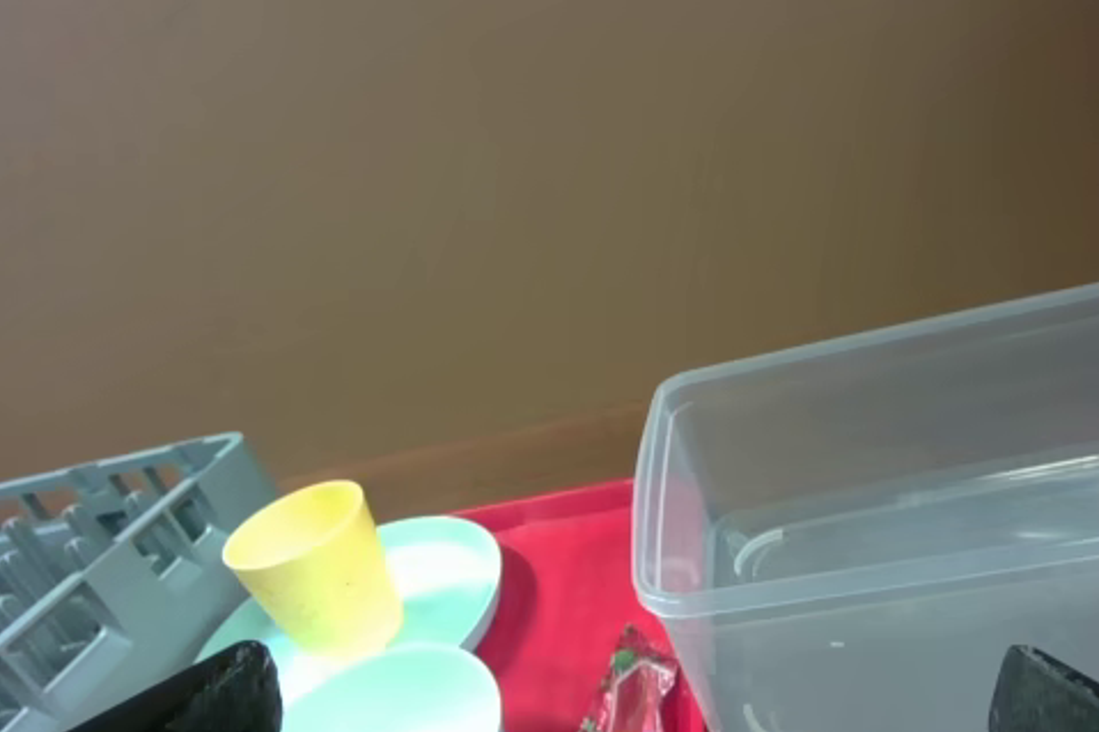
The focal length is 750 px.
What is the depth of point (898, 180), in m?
0.548
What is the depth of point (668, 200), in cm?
56.7
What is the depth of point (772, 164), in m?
0.550
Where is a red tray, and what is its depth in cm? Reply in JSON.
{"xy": [567, 600], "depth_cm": 41.6}
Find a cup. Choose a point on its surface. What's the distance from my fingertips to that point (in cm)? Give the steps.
Where the fingertips would meet: at (634, 679), depth ≈ 9.5 cm
Cup: at (304, 554), depth ≈ 36.2 cm
Ahead = object depth - fingertip depth = 36.2 - 9.5 = 26.7 cm
Right of the fingertips ≈ -16.2 cm
Down from the fingertips ≈ 3.8 cm
Total distance = sqrt(ahead^2 + right^2 + down^2) = sqrt(26.7^2 + (-16.2)^2 + 3.8^2) = 31.5 cm
